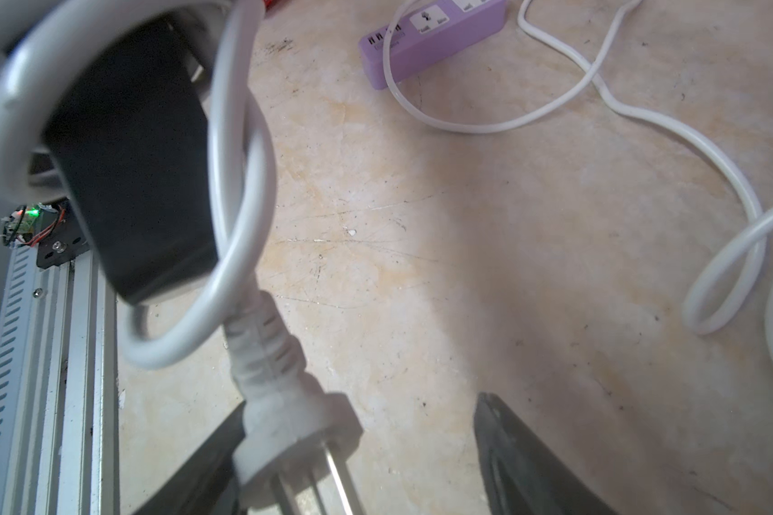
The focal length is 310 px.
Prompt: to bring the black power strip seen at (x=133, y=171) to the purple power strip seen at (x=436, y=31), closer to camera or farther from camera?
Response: farther

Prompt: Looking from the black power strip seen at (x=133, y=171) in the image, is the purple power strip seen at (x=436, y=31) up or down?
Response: up

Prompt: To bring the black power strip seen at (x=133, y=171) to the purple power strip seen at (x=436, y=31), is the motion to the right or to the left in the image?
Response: right

